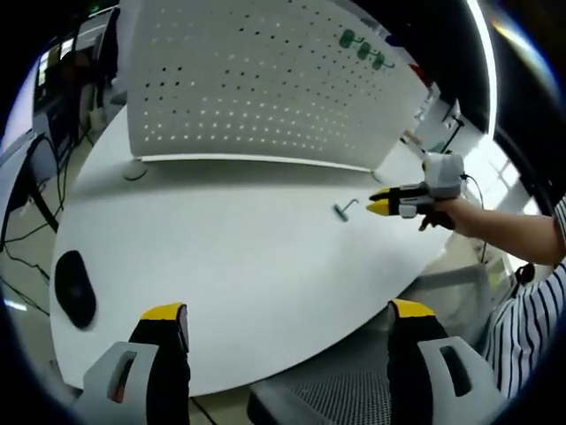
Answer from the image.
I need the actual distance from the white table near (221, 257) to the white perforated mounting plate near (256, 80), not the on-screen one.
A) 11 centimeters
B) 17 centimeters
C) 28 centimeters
C
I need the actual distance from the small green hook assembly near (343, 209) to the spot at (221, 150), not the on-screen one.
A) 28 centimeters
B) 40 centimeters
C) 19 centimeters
A
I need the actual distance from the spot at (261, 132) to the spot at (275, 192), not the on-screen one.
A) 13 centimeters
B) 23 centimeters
A
